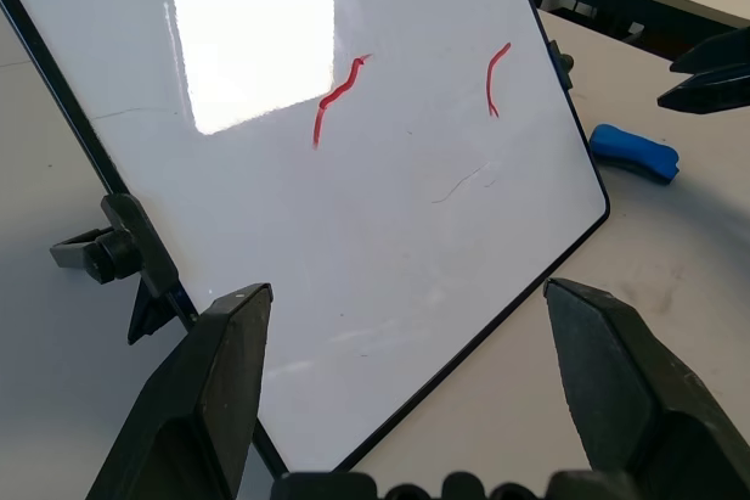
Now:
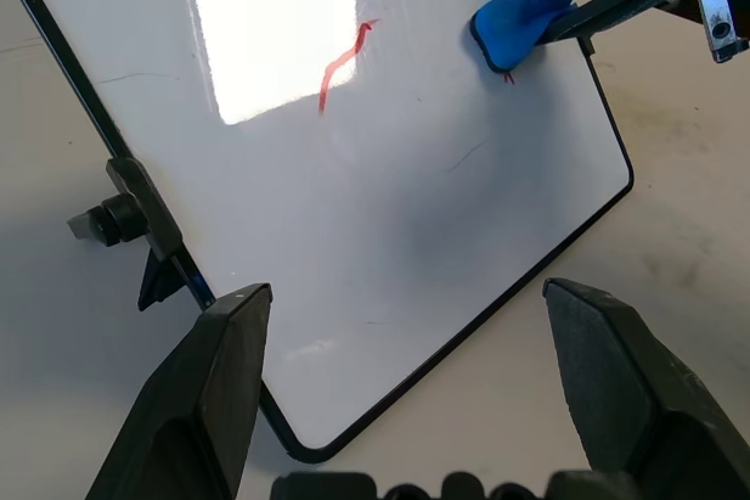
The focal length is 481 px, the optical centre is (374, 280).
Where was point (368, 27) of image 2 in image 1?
[361, 62]
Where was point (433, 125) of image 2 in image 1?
[423, 158]
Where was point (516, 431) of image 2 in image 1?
[505, 460]
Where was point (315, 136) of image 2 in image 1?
[310, 170]
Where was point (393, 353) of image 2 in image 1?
[386, 385]
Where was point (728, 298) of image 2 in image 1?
[702, 324]
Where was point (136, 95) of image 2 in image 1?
[133, 130]
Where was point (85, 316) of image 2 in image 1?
[62, 346]
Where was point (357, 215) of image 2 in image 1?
[351, 248]
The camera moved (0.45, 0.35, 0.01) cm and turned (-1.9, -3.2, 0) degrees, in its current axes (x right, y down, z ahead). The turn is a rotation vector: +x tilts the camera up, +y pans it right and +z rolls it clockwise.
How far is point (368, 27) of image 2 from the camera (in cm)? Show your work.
In image 1: (361, 62)
Lens distortion: small
With the camera's turn undone = (361, 62) rotated by (1.9, 3.2, 0) degrees = (388, 42)
Parallax in x = 388 − 368 = 20 px
Pixels from centre = 388 − 374 = 14 px
Depth = (focal length × move right − pixels from centre × move ahead) ÷ parallax = (481 × 0.45 − 14 × 0.01) ÷ 20 = (216.45 − 0.14) ÷ 20 = 216.31 ÷ 20 = 10.8 cm
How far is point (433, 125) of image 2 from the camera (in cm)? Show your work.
In image 1: (423, 158)
Lens distortion: small
With the camera's turn undone = (423, 158) rotated by (1.9, 3.2, 0) degrees = (451, 140)
Parallax in x = 451 − 433 = 18 px
Pixels from centre = 451 − 374 = 77 px
Depth = (focal length × move right − pixels from centre × move ahead) ÷ parallax = (481 × 0.45 − 77 × 0.01) ÷ 18 = (216.45 − 0.77) ÷ 18 = 215.68 ÷ 18 = 12.0 cm
